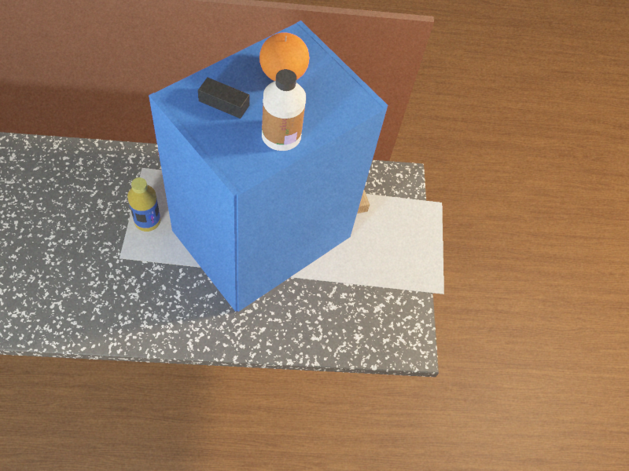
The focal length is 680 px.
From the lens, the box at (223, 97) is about 3.5 ft away.
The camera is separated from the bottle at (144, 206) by 4.5 ft.
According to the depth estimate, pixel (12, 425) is 6.1 ft from the camera.
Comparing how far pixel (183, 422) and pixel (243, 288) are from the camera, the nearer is pixel (243, 288).
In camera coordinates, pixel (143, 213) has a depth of 4.6 ft.
